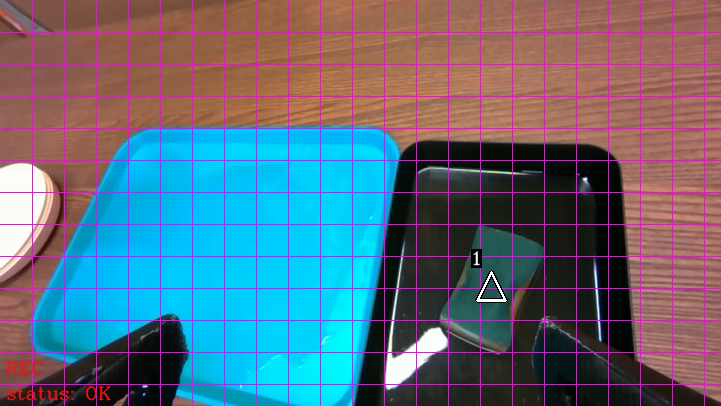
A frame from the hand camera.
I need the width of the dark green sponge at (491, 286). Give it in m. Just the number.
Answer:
0.049
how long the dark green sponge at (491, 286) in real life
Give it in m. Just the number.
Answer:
0.096
